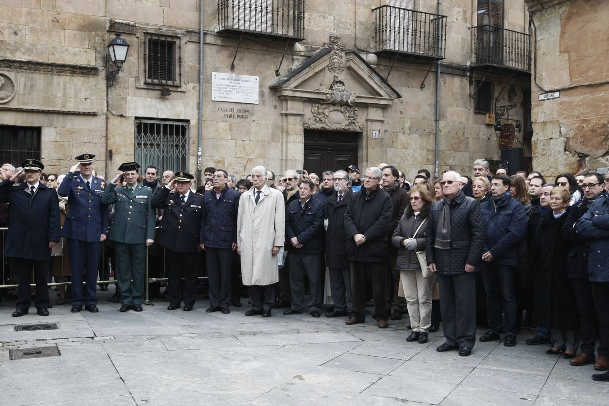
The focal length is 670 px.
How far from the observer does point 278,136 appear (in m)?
16.7

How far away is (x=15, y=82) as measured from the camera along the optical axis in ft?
45.0

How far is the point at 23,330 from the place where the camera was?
7656 mm

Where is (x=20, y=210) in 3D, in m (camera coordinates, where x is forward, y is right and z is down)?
(8.71, -3.67, 0.10)

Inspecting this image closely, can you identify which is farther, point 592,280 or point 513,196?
point 513,196

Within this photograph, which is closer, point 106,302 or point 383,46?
point 106,302

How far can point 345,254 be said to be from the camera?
9.03 meters

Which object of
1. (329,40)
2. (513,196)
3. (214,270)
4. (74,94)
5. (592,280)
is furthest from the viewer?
(329,40)

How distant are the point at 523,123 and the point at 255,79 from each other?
9131mm

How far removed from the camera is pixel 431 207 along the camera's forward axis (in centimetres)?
748

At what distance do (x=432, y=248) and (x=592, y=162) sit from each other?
21.2 ft

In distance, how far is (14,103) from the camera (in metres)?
13.7

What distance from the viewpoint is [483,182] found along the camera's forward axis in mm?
7832

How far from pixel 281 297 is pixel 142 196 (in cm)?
248

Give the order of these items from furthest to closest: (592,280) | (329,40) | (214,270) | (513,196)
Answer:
(329,40)
(214,270)
(513,196)
(592,280)

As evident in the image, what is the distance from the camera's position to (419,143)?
1873cm

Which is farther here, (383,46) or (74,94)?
(383,46)

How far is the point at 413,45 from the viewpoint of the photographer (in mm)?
18422

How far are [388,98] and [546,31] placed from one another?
533 cm

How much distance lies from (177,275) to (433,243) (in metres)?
3.90

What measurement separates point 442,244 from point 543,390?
1.93m

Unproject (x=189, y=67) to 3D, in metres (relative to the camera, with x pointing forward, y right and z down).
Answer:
(15.55, -2.65, -3.12)

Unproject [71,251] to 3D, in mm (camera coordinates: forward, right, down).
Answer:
(9070, -3140, 646)
